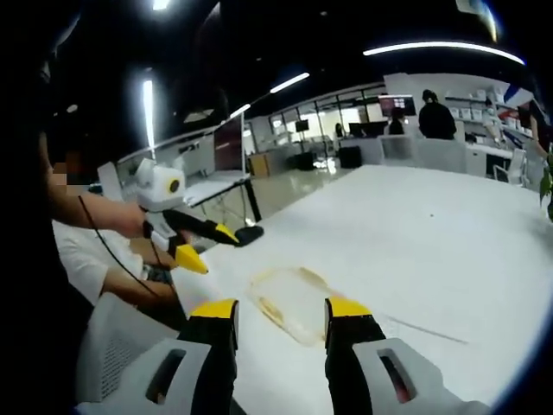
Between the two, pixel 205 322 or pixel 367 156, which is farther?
pixel 367 156

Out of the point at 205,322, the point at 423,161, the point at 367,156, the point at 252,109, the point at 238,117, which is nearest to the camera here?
the point at 205,322

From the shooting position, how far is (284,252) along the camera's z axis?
43.6cm

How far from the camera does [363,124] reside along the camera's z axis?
438.1 centimetres

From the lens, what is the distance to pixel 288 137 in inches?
204.79

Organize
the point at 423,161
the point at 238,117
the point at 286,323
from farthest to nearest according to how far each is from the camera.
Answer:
the point at 423,161, the point at 238,117, the point at 286,323

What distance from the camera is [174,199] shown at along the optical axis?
0.869ft

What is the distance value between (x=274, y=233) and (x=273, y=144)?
5325 mm

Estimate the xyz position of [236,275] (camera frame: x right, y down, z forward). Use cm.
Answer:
(-9.7, 14.1, 39.0)

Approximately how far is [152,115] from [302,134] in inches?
161.83

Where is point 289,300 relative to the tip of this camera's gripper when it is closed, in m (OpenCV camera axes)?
(0.005, 0.097, 0.166)

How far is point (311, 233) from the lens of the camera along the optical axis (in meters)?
0.485

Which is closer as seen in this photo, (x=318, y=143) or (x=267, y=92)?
(x=267, y=92)

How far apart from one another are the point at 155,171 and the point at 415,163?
6.742ft

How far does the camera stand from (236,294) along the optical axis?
33.3cm

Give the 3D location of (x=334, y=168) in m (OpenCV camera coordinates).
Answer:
(1.413, -1.149, 4.447)

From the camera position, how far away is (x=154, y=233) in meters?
0.215

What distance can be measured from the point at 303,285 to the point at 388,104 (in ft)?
10.755

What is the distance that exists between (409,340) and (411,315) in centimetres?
4.5

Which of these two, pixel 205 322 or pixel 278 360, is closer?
pixel 205 322

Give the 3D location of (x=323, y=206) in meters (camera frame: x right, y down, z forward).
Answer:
(0.156, -0.024, 0.637)

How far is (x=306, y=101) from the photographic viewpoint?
488.1 centimetres

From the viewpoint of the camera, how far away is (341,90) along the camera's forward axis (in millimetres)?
4537

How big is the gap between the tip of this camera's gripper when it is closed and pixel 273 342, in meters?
0.165

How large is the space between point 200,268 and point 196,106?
4.863 m

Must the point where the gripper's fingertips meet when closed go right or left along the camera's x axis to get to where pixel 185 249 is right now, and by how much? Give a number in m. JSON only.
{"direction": "left", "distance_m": 0.136}

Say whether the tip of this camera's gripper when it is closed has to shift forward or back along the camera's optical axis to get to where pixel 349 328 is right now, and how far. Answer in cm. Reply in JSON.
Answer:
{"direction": "back", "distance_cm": 5.9}
